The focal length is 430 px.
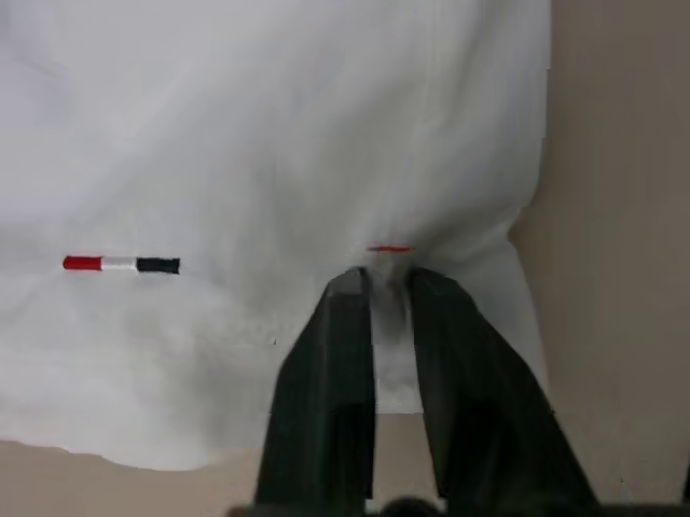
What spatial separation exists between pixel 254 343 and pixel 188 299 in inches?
0.76

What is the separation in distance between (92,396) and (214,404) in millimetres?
37

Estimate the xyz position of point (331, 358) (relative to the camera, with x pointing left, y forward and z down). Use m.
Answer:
(0.002, 0.068, 0.016)

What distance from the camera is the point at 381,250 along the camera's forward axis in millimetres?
92

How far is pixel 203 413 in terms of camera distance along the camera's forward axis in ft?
0.377

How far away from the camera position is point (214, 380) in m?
0.111

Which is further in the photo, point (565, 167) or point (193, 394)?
point (193, 394)

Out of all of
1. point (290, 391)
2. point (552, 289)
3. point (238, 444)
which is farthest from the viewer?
point (238, 444)

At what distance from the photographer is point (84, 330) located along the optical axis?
114mm

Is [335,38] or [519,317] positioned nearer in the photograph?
[335,38]

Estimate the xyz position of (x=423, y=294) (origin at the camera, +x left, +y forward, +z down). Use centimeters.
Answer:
(-1.6, 8.1, 0.7)

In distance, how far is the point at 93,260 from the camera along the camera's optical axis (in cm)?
10.9

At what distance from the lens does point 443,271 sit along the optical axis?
3.62 inches

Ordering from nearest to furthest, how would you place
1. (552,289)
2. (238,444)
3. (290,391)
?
1. (290,391)
2. (552,289)
3. (238,444)

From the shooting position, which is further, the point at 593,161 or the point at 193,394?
the point at 193,394

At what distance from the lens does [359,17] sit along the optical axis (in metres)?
0.073

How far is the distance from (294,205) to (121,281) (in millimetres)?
52

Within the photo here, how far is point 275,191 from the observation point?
0.089 metres

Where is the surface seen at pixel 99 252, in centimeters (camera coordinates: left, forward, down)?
(6.1, 10.8, -0.2)

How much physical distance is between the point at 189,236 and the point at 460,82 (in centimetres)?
6.6

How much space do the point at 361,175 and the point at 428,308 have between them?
3.0cm

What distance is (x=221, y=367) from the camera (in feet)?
0.358
